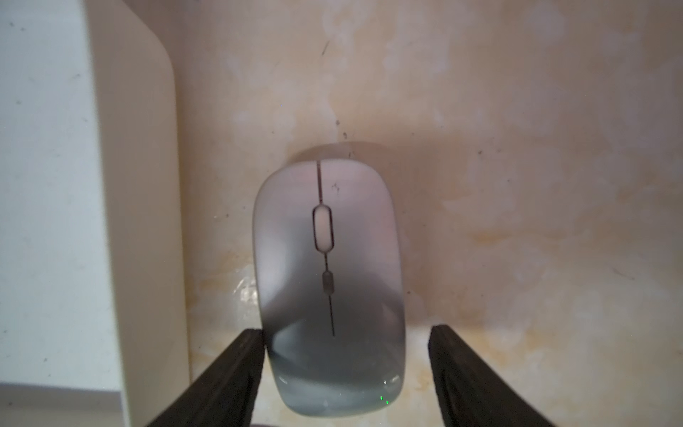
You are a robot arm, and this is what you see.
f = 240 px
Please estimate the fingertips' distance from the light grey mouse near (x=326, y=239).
4.3 centimeters
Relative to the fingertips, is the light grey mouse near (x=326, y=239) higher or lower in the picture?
higher
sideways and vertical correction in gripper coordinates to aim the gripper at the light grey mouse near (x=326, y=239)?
0.6 centimeters left; 4.2 centimeters up
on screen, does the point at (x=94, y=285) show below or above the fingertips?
above
